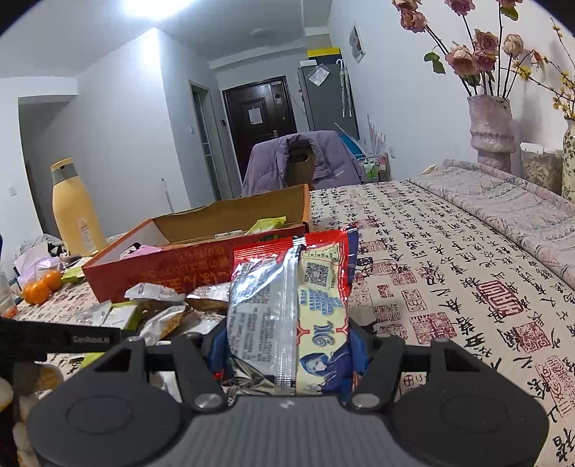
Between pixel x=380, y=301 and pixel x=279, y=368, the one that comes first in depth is pixel x=279, y=368.
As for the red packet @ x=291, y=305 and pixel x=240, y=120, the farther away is pixel x=240, y=120.
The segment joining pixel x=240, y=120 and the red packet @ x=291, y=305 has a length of 4991 millimetres.
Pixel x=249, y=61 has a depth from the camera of 3729 millimetres.
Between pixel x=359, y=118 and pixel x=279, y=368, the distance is 2969 millimetres.
